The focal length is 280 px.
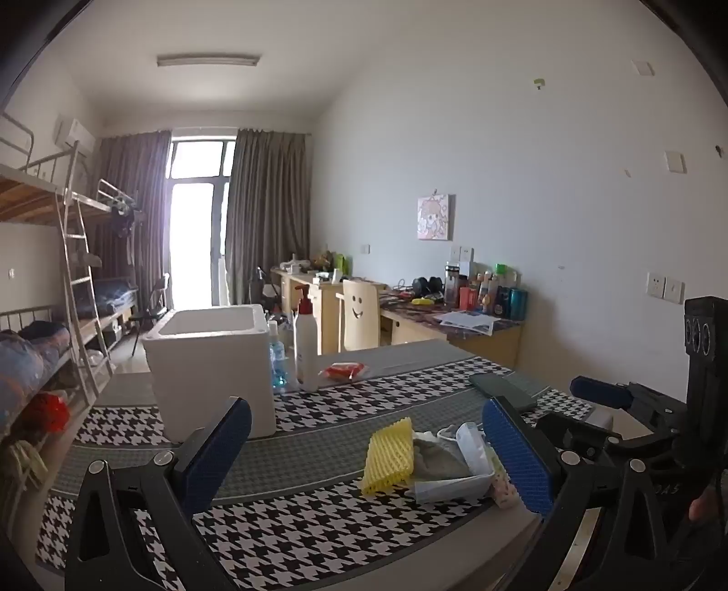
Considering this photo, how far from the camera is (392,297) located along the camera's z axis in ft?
5.155

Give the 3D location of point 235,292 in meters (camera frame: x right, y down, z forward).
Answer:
(-1.769, -0.334, 3.484)

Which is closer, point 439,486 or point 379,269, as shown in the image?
point 439,486

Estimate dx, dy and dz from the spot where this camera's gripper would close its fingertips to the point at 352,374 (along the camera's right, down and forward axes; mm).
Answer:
(-27, 80, 421)

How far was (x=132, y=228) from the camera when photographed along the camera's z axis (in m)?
2.299

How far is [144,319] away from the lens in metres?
2.517

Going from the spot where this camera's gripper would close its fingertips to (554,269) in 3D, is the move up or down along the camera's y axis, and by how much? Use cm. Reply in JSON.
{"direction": "up", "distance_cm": 25.3}

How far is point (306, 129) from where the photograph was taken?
3452 millimetres

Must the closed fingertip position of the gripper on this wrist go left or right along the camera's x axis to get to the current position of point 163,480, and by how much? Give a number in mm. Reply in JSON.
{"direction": "left", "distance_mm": 55}

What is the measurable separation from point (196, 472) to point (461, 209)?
67.82 inches

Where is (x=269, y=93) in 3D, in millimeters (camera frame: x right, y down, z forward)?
(-1231, -2848, 2564)

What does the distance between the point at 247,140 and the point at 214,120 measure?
61.3cm

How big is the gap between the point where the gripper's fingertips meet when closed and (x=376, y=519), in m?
0.208

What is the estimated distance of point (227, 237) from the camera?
331.9cm

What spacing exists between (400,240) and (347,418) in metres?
1.807

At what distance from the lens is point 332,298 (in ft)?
6.660

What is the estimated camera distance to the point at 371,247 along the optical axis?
2426 mm

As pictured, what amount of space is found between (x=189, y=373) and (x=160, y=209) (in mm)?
3737

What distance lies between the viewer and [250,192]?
3.314m

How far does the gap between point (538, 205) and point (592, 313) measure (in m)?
0.565

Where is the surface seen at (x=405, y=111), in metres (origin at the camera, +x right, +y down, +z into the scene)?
(0.315, -1.660, 1.806)

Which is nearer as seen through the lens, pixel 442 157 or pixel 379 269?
pixel 442 157

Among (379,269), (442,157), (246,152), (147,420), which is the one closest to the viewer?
(147,420)

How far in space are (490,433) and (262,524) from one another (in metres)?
0.256

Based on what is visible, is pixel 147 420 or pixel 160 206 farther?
pixel 160 206

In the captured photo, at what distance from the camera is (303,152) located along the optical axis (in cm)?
353.3

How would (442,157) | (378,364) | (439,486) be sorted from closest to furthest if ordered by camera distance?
(439,486)
(378,364)
(442,157)
